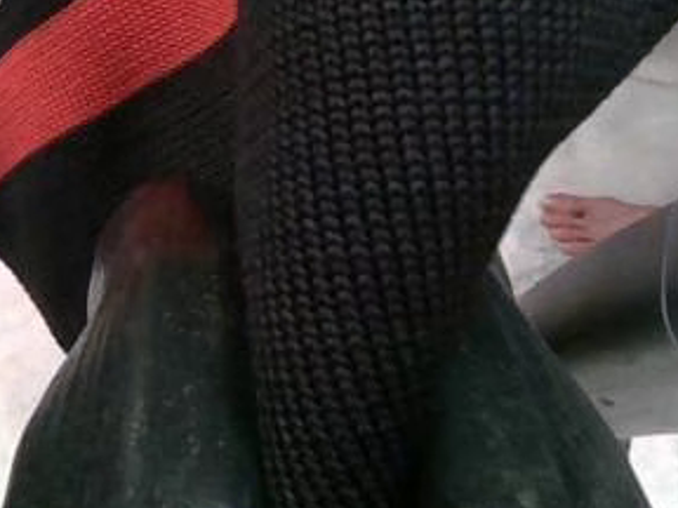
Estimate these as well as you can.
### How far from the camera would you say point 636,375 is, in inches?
17.1 inches

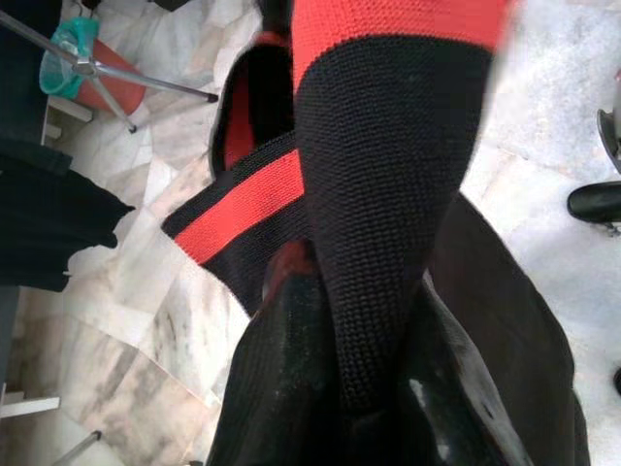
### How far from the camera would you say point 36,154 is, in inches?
33.0 inches

